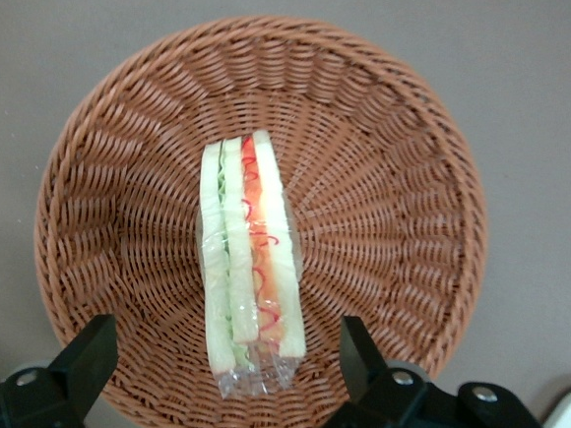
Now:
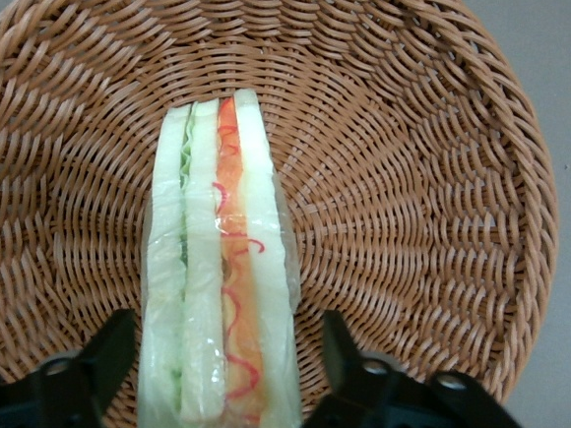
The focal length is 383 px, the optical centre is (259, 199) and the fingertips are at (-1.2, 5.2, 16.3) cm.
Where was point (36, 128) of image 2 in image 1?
[111, 162]
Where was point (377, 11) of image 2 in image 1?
[352, 74]
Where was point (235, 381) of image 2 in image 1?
[264, 320]
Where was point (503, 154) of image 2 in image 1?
[446, 172]
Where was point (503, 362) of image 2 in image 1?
[451, 321]
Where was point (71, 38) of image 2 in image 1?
[138, 100]
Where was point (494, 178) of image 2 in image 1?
[442, 188]
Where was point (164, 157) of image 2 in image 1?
[207, 182]
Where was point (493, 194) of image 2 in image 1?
[442, 200]
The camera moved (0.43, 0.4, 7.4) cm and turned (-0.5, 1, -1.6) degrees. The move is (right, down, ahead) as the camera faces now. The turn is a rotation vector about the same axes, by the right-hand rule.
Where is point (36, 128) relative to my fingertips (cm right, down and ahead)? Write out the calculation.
Match in image 1: (111, 162)
Lens distortion: small
With the camera's turn undone = (111, 162) rotated by (0.5, -1, 1.6) degrees = (104, 154)
Disparity in x = 104 − 36 = 68 px
Pixels from centre = 104 − 259 = -155 px
Depth = (focal length × move right − pixels from centre × move ahead) ÷ disparity = (383 × 0.43 − (-155) × 7.4) ÷ 68 = (164.69 − (-1147)) ÷ 68 = 1311.69 ÷ 68 = 19.3 cm
Right of the camera = (x − centre x) × depth ÷ focal length = (36 − 259) × 19.3 ÷ 383 = -11.2 cm
Down from the camera = (y − centre y) × depth ÷ focal length = (128 − 199) × 19.3 ÷ 383 = -3.6 cm
Offset = (right, down, depth) − fingertips = (-11.2, -3.6, 19.3) − (-1.2, 5.2, 16.3) = (-10.0, -8.8, 3.0) cm
Between the fingers? no
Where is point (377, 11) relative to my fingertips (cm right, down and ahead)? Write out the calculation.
Match in image 1: (352, 74)
Lens distortion: small
With the camera's turn undone = (352, 74) rotated by (0.5, -1, 1.6) degrees = (349, 73)
Disparity in y = 73 − 11 = 62 px
Pixels from centre = 73 − 199 = -126 px
Depth = (focal length × move down − pixels from centre × move ahead) ÷ disparity = (383 × 0.4 − (-126) × 7.4) ÷ 62 = (153.2 − (-932.4)) ÷ 62 = 1085.6 ÷ 62 = 17.5 cm
Right of the camera ≈ 5.4 cm
Down from the camera ≈ -8.8 cm
Offset = (right, down, depth) − fingertips = (5.4, -8.8, 17.5) − (-1.2, 5.2, 16.3) = (6.6, -14.0, 1.2) cm
Between the fingers? no
